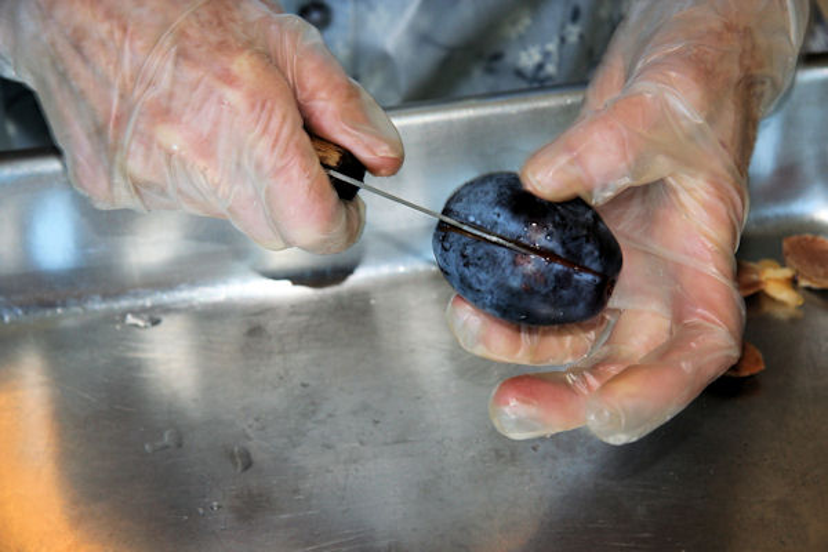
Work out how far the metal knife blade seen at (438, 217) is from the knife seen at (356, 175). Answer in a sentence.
Measured in 3D, the distance from the metal knife blade seen at (438, 217) to the knife seen at (356, 175) is 3 cm.
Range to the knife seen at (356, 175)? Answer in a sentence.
From where the picture was taken, the knife seen at (356, 175) is about 33 cm away.
